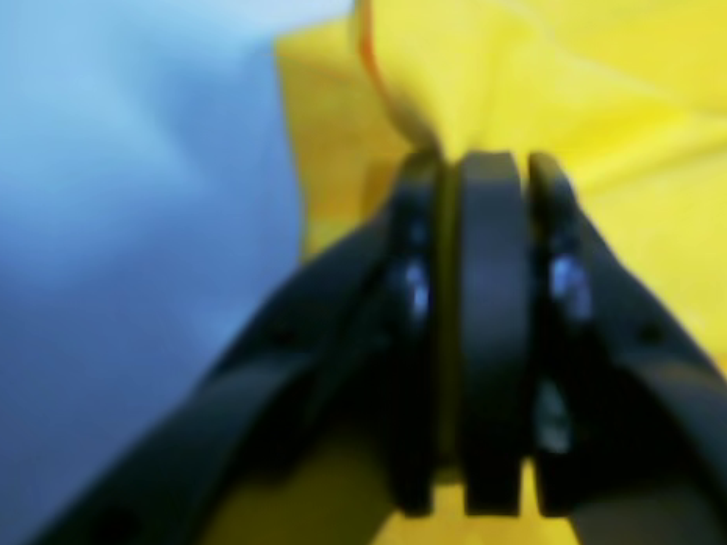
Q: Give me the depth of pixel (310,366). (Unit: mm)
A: 83 mm
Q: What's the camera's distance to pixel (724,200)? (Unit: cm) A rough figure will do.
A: 16 cm
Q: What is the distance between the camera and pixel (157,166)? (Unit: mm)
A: 222 mm
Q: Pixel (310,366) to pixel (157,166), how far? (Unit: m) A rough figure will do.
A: 0.15 m
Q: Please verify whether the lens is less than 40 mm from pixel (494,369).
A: nope
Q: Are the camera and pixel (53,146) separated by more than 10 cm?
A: yep
